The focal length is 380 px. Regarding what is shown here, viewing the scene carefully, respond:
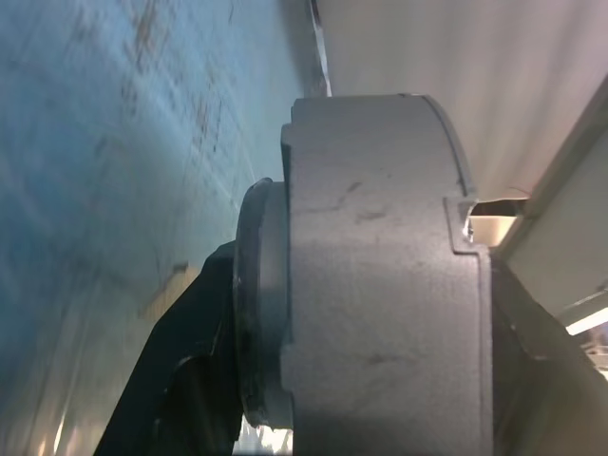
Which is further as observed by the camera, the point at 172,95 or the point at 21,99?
the point at 172,95

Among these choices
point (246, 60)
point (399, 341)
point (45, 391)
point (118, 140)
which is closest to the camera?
point (399, 341)

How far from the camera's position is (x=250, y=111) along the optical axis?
0.233 meters

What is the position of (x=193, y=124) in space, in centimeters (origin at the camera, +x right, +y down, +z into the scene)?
(-4.5, -4.2, 15.3)

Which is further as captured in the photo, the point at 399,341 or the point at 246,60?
the point at 246,60

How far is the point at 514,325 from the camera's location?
0.202 ft

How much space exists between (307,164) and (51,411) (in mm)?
73

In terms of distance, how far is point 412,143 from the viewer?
66 millimetres

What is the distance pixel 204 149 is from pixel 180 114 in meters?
0.022

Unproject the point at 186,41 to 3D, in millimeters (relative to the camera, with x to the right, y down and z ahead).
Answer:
(-49, -77, 153)

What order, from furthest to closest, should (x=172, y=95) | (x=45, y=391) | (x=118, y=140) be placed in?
1. (x=172, y=95)
2. (x=118, y=140)
3. (x=45, y=391)

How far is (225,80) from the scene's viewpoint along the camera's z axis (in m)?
0.197

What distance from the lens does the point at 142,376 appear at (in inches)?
2.50

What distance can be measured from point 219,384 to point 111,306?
0.046 m

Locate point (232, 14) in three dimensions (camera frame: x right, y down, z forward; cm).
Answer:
(-4.2, -12.5, 21.6)

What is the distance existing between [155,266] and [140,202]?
0.020m

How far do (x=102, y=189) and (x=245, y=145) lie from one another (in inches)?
5.04

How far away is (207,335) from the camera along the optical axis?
0.064 meters

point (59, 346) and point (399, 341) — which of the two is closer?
point (399, 341)

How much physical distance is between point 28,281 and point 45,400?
0.025 meters

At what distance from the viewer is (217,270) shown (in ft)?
0.277

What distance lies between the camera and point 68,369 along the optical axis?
81 mm

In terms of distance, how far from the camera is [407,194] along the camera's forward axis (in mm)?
61
